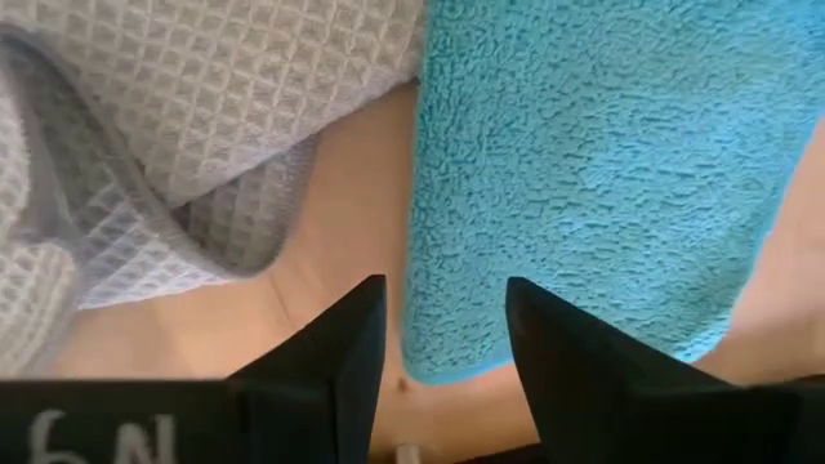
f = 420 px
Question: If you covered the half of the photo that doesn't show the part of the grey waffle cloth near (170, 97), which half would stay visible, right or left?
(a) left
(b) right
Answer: a

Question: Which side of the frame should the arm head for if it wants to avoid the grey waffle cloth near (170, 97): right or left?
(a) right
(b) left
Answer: a

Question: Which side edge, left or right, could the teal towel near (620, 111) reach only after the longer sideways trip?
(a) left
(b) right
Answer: a

